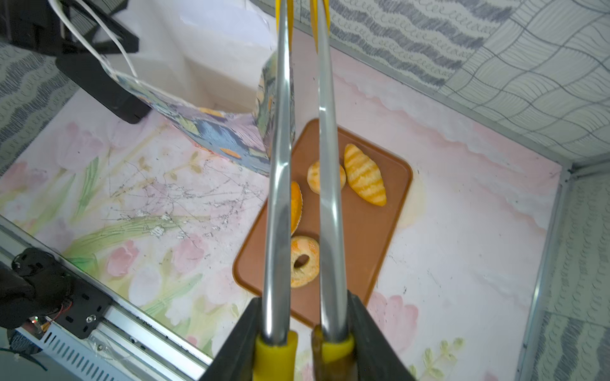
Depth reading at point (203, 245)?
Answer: 44.0 cm
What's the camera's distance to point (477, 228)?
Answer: 47.2 cm
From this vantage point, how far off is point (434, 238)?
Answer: 46.4 cm
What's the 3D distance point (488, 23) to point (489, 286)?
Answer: 48.1 cm
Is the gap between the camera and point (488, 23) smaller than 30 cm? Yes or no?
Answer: no
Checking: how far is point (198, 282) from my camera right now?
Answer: 42.4 cm
